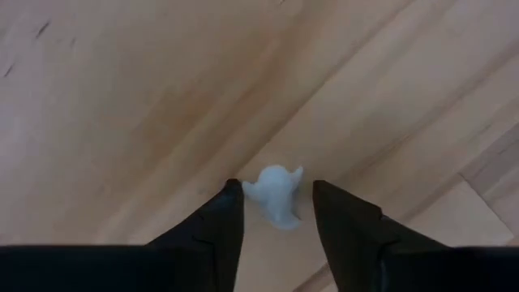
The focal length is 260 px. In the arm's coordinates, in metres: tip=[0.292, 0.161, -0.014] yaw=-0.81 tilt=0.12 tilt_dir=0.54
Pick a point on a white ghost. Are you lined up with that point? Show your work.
White ghost: pixel (271, 191)
Spot straight below the gripper: (285, 194)
Error right in the picture ≈ -0.006 m
Error up in the picture ≈ 0.005 m
Picture right, in the arm's axes = (cos(yaw), sin(yaw)) = (cos(-0.81), sin(-0.81)) = (0.689, -0.724)
Picture up, in the arm's axes = (-sin(yaw), cos(yaw)) = (0.724, 0.689)
Move = error right × picture right + error up × picture up = -0.006 × (0.689, -0.724) + 0.005 × (0.724, 0.689) = (-0.001, 0.008) m
Goal = tip + move = (0.292, 0.161) + (-0.001, 0.008) = (0.291, 0.169) m
Length of the move = √((-0.001)² + 0.008²) = 0.008 m
Lined up (within 0.02 m)? 0.008 < 0.02, so yes
